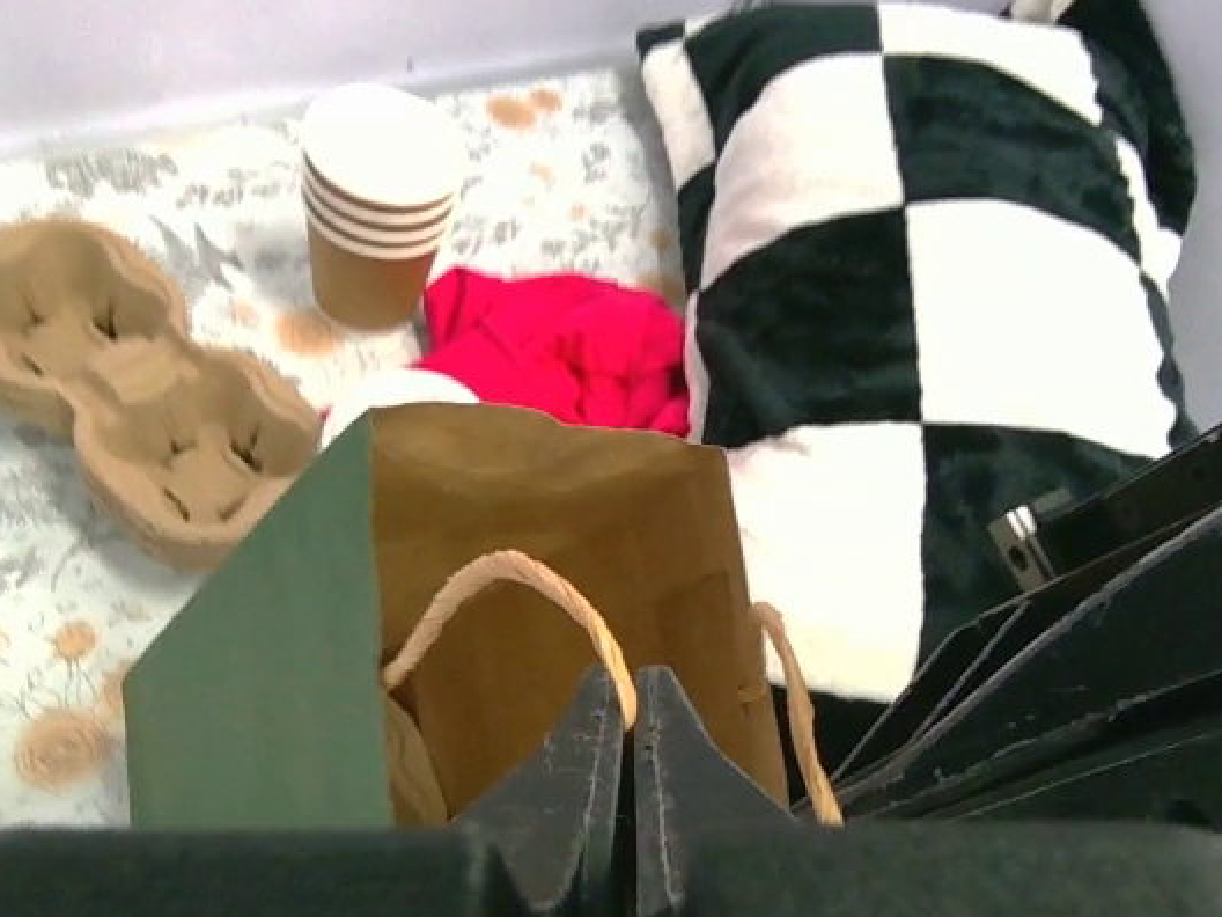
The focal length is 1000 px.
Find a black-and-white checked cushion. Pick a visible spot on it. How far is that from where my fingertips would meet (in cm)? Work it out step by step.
Where the fingertips would meet: pixel (636, 674), depth ≈ 14.9 cm
Black-and-white checked cushion: pixel (929, 153), depth ≈ 59.1 cm
Forward = object depth - fingertip depth = 59.1 - 14.9 = 44.2 cm
Right of the fingertips ≈ 16.8 cm
Down from the fingertips ≈ -25.4 cm
Distance = √(forward² + right² + down²) = √(44.2² + 16.8² + (-25.4)²) = 53.7 cm
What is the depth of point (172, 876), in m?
0.033
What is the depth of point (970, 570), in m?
0.481
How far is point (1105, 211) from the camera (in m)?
0.588
